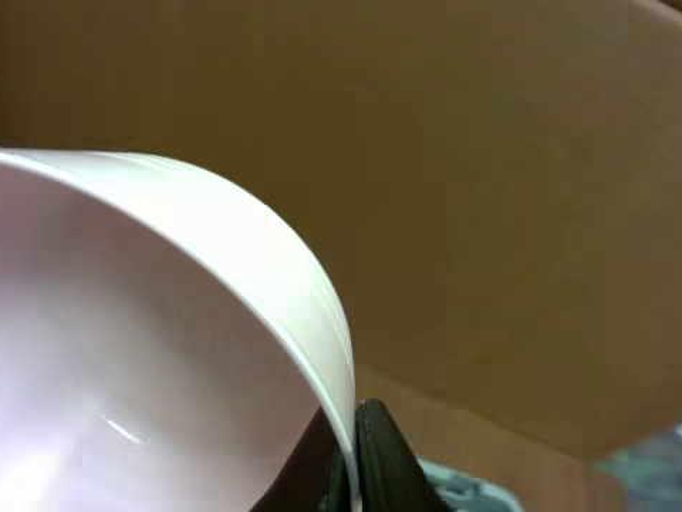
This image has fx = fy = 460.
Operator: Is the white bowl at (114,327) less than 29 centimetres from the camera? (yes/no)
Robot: Yes
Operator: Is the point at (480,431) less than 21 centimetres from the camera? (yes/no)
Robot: No
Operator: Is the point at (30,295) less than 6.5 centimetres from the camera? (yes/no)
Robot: No
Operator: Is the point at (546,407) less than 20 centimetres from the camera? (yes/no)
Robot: No
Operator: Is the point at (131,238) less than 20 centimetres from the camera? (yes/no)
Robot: Yes
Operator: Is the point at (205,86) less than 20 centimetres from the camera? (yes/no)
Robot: No
